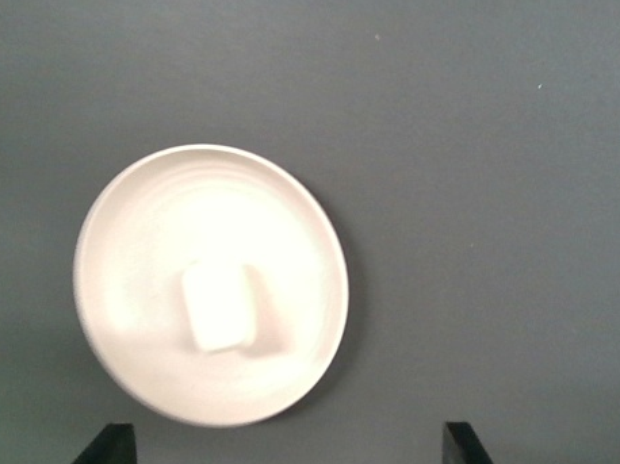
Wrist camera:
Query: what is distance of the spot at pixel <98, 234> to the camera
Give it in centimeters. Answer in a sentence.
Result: The spot at pixel <98, 234> appears at a camera distance of 37.4 centimeters.
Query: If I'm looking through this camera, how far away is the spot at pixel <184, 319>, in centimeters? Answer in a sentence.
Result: The camera sees the spot at pixel <184, 319> at a depth of 38.0 centimeters.
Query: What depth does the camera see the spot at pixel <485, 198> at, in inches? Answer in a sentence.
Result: In this image, the depth of the spot at pixel <485, 198> is roughly 13.7 inches.
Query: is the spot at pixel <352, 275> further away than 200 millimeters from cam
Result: yes
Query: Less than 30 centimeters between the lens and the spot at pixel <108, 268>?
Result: no
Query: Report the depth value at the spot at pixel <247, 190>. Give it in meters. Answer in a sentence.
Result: Looking through the camera, the spot at pixel <247, 190> is about 0.363 meters away.
